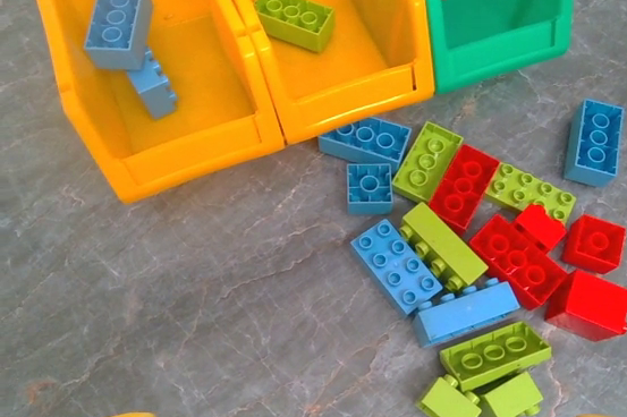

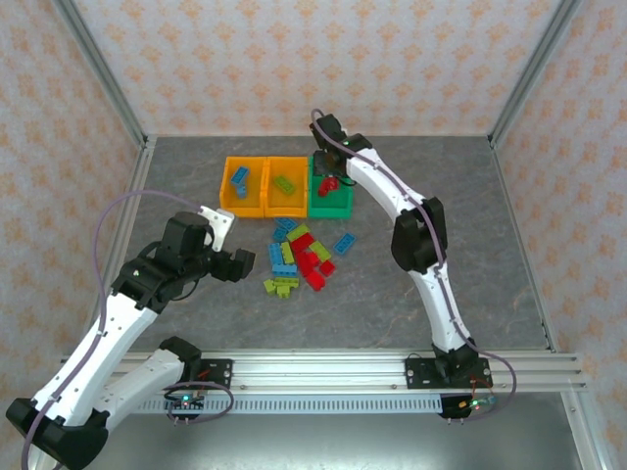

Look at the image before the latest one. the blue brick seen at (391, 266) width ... 1.3 inches.
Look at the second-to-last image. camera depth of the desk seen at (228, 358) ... 11.8 inches.
